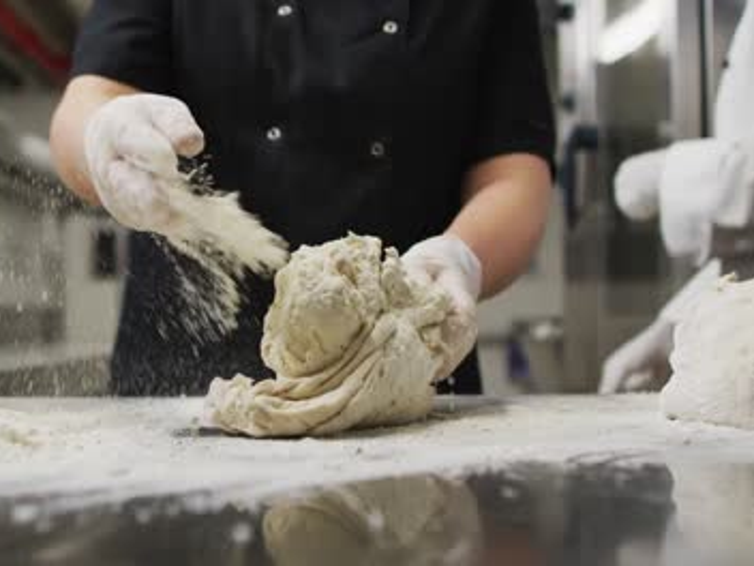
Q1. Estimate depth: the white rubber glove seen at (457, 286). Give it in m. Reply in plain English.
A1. From the viewpoint of this photo, the white rubber glove seen at (457, 286) is 1.26 meters away.

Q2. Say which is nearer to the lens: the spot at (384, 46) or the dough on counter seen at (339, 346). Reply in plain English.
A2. The spot at (384, 46) and the dough on counter seen at (339, 346) differ in depth, and the closer of them is the dough on counter seen at (339, 346).

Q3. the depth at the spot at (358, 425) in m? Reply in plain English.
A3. The spot at (358, 425) is at a depth of 1.15 meters.

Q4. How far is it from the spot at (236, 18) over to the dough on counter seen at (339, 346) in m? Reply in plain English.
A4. The real-world distance between the spot at (236, 18) and the dough on counter seen at (339, 346) is approximately 0.49 meters.

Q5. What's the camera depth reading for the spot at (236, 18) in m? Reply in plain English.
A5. In this image, the depth of the spot at (236, 18) is roughly 1.50 meters.

